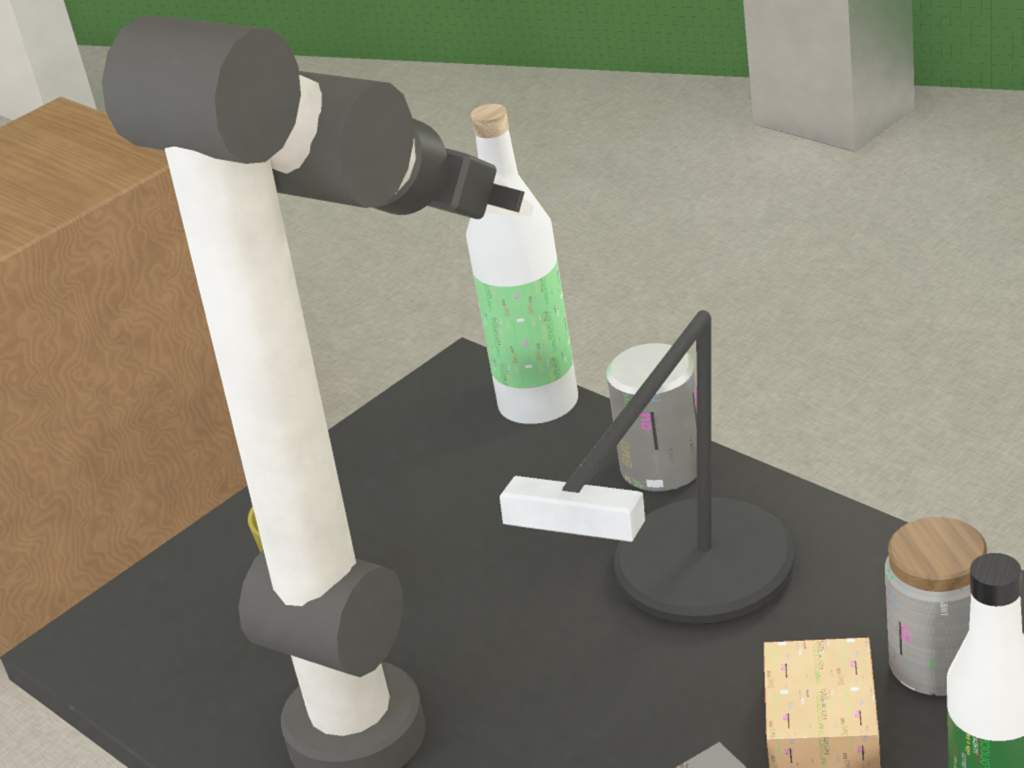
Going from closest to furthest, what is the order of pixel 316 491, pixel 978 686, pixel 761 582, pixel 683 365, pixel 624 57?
pixel 978 686
pixel 316 491
pixel 761 582
pixel 683 365
pixel 624 57

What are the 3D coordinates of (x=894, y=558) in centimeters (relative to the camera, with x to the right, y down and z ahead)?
(27.0, 12.3, 131.4)

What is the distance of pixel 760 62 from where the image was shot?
3.73 meters

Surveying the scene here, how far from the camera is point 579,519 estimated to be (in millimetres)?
1197

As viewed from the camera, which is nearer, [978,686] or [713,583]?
[978,686]

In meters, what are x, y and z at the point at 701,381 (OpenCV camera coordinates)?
(0.148, -0.002, 1.454)

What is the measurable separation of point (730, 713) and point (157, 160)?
1580 millimetres

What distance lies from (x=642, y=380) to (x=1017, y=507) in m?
1.36

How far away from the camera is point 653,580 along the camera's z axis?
1.48m

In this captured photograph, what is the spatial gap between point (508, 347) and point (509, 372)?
0.093 feet

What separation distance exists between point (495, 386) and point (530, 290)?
0.12 m

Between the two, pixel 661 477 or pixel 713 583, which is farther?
pixel 661 477

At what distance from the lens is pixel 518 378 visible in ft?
5.53

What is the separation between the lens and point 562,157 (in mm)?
3838

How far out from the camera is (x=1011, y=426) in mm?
2894

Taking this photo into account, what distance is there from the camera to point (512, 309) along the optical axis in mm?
1640

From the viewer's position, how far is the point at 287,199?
152.18 inches

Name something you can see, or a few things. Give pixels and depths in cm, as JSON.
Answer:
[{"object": "bottle", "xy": [989, 672], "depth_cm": 114.5}, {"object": "can", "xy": [662, 423], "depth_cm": 155.6}]
